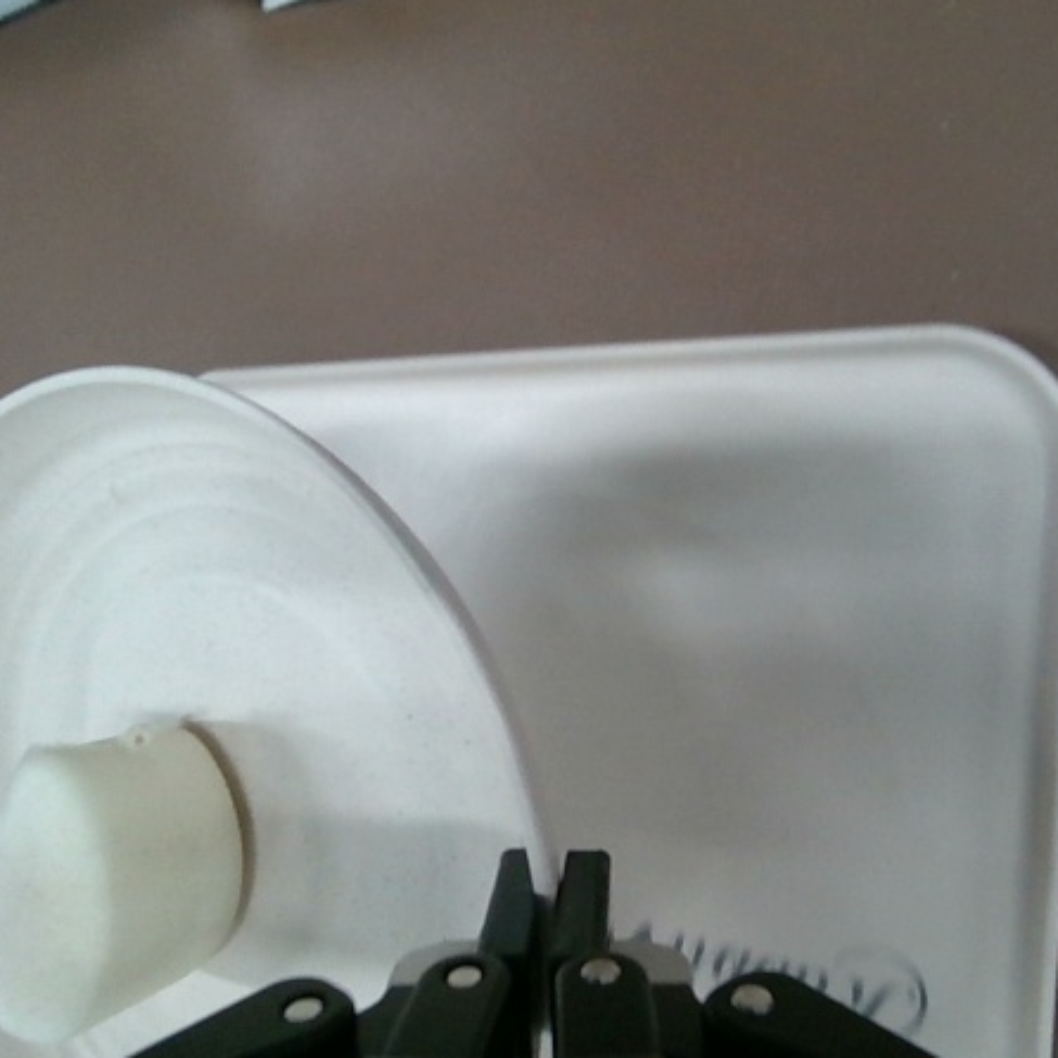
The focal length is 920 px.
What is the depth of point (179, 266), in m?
0.342
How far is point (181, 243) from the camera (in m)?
0.340
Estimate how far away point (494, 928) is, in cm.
13.1
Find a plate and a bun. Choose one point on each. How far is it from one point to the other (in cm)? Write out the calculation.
Plate: pixel (136, 563), depth ≈ 20.7 cm
Bun: pixel (100, 886), depth ≈ 17.7 cm
Offset in the image plane ≈ 6.4 cm
Depth offset = 20.7 − 17.7 = 3.0 cm
Total distance = √(offset in the image plane² + depth offset²) = √(6.4² + 3.0²) = 7.1 cm
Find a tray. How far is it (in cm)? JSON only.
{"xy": [850, 613], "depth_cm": 23.2}
